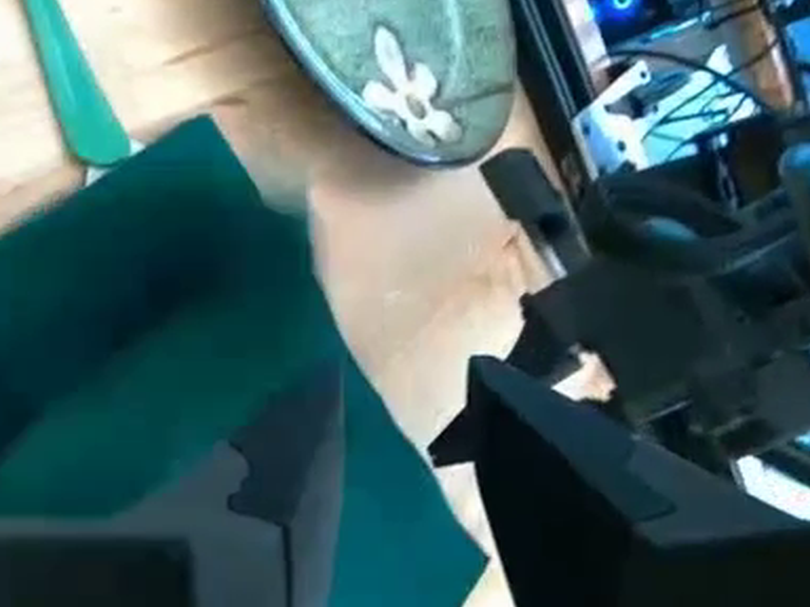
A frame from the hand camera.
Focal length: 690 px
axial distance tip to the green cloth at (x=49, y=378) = 8.0 cm.
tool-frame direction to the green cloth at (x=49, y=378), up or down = Down.
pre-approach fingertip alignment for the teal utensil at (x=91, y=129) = Left by 9.7 cm and up by 2.3 cm.
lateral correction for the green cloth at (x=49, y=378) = Left.
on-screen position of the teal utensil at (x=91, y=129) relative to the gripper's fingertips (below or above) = Above.
